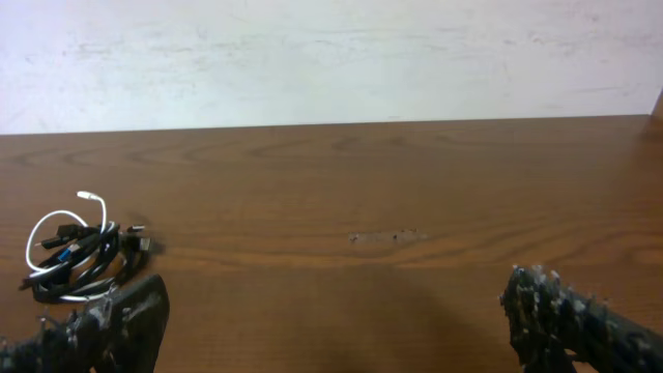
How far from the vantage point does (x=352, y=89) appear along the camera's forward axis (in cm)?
57.6

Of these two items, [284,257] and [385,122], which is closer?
[284,257]

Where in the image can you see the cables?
[79, 252]

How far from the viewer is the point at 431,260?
32.2 centimetres

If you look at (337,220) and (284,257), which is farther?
(337,220)

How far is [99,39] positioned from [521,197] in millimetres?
672

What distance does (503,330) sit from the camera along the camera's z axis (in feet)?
0.850

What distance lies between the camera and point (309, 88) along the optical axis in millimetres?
578

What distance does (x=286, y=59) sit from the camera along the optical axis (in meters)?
0.553

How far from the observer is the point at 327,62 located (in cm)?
55.4

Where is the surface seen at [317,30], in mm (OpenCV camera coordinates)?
(-17, -243, 529)

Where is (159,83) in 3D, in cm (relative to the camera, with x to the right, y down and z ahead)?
(-29.4, -17.6, 57.9)

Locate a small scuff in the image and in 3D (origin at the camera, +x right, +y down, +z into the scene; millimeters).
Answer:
(385, 237), at (60, 55, 351)

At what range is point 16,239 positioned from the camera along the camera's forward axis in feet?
1.212

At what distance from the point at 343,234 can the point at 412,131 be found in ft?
0.921

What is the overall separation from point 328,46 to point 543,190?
37.3 centimetres

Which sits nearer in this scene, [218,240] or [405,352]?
[405,352]

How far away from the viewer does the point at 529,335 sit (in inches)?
3.30

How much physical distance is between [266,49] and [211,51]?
91mm
